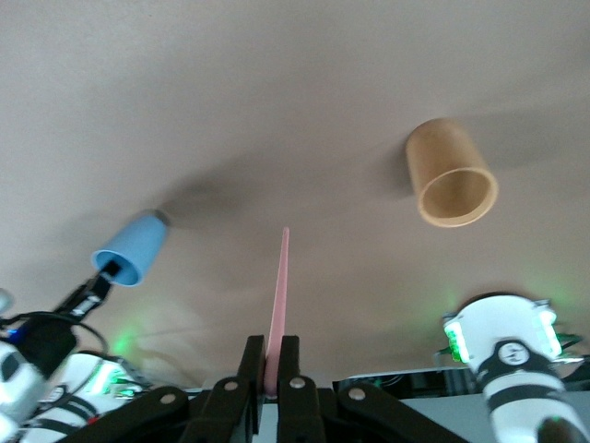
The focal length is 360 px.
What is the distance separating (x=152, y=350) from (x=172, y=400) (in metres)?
0.956

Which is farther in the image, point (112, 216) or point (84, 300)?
point (112, 216)

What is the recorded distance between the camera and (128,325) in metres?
0.885

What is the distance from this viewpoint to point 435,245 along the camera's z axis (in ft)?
1.970

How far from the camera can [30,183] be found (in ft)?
2.053

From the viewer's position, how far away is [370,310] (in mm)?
729

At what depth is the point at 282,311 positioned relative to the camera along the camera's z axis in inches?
7.59

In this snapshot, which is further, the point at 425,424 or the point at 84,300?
the point at 84,300

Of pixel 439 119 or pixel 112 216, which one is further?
pixel 112 216

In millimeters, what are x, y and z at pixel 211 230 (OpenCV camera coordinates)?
(-154, 13, 643)

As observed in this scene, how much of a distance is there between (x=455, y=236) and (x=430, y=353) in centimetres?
34.8

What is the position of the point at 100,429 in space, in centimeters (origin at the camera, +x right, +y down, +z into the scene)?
(-5.3, 5.6, 9.5)

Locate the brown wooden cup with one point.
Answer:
[453, 176]

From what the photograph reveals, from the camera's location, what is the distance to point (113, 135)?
543 millimetres

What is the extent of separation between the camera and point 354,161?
0.520 m

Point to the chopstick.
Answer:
[279, 292]

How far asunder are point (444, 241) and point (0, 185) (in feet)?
2.593

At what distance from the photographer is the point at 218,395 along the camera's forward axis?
0.111 metres

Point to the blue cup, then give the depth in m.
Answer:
(133,246), 0.528 m

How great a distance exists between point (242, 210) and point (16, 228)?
482 millimetres
